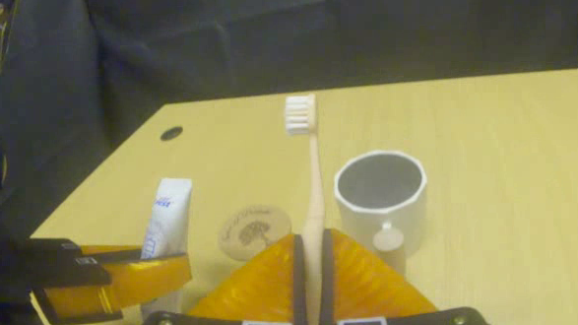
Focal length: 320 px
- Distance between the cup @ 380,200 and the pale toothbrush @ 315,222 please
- 15.0 centimeters
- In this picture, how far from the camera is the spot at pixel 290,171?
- 43.8 centimeters
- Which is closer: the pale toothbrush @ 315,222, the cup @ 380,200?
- the pale toothbrush
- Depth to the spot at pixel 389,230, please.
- 20.6 centimeters
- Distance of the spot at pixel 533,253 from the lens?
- 22.4 centimeters
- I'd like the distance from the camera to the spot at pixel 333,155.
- 44.7 centimeters
